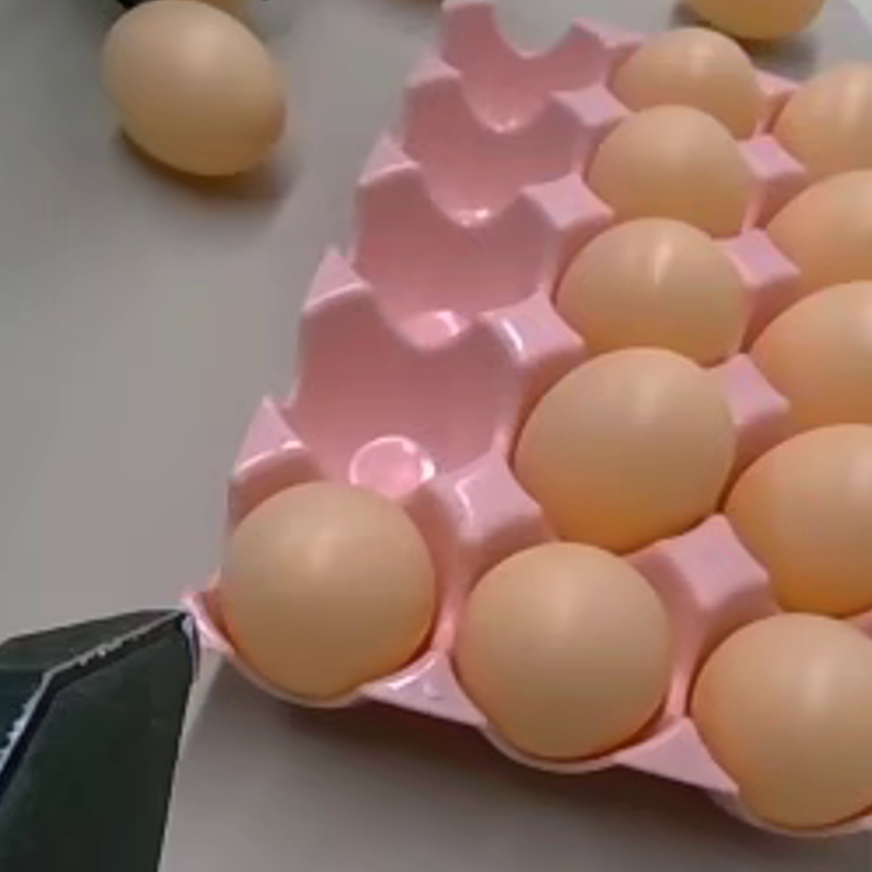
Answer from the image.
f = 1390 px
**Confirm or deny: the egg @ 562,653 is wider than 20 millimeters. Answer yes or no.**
yes

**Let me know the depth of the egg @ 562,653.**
About 22.5 centimeters.

